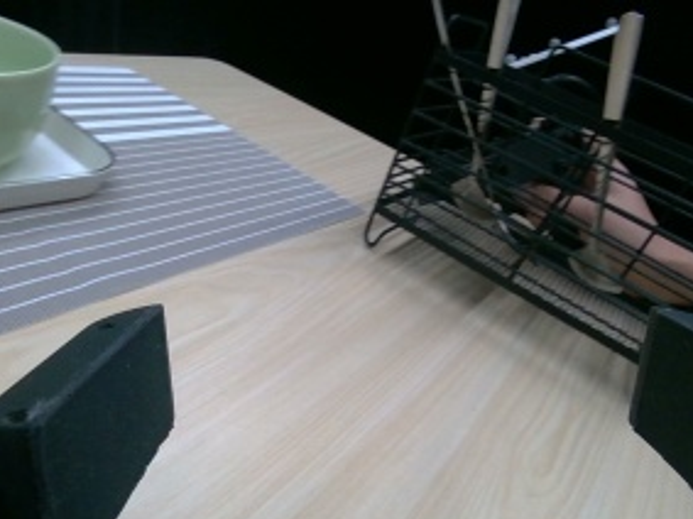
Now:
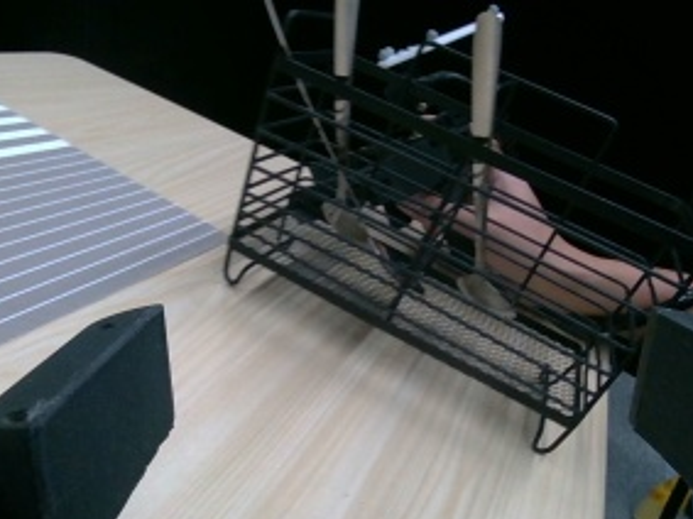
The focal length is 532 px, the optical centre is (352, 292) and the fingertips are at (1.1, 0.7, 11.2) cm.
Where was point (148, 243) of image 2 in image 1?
[301, 208]
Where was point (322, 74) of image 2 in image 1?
[477, 66]
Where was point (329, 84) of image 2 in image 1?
[482, 75]
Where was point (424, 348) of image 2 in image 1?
[540, 305]
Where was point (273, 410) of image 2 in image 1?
[405, 345]
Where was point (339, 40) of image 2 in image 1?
[496, 36]
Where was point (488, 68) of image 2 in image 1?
[626, 58]
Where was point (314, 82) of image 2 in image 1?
[468, 73]
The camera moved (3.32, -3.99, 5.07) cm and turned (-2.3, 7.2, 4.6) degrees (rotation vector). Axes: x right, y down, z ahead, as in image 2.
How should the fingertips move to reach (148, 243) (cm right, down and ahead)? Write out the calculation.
Same point in image 1: (301, 208)
Lens distortion: small
With the camera's turn undone = (301, 208) rotated by (2.3, -7.2, -4.6) degrees = (224, 191)
Disparity in x = 224 - 148 = 76 px
Pixels from centre = 224 - 352 = -128 px
Depth = (focal length * move right - pixels from centre * move ahead) / disparity = (532 * 3.32 - (-128) * 5.07) / 76 = (1766.24 - (-648.96)) / 76 = 2415.2 / 76 = 31.8 cm
Right of the camera = (x - centre x) * depth / focal length = (148 - 352) * 31.8 / 532 = -12.2 cm
Down from the camera = (y - centre y) * depth / focal length = (243 - 292) * 31.8 / 532 = -2.9 cm
From the fingertips = (right, down, depth) - fingertips = (-12.2, -2.9, 31.8) - (1.1, 0.7, 11.2) = (-13.3, -3.6, 20.6) cm
Between the fingers? no
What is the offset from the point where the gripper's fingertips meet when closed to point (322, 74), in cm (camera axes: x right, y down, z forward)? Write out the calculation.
Same point in image 1: (477, 66)
Lens distortion: small
With the camera's turn undone = (477, 66) rotated by (2.3, -7.2, -4.6) degrees = (391, 38)
Disparity in x = 391 - 322 = 69 px
Pixels from centre = 391 - 352 = 39 px
Depth = (focal length * move right - pixels from centre * move ahead) / disparity = (532 * 3.32 - 39 * 5.07) / 69 = (1766.24 - 197.73) / 69 = 1568.51 / 69 = 22.7 cm
Right of the camera = (x - centre x) * depth / focal length = (322 - 352) * 22.7 / 532 = -1.3 cm
Down from the camera = (y - centre y) * depth / focal length = (74 - 292) * 22.7 / 532 = -9.3 cm
From the fingertips = (right, down, depth) - fingertips = (-1.3, -9.3, 22.7) - (1.1, 0.7, 11.2) = (-2.4, -10.0, 11.5) cm
Between the fingers? no
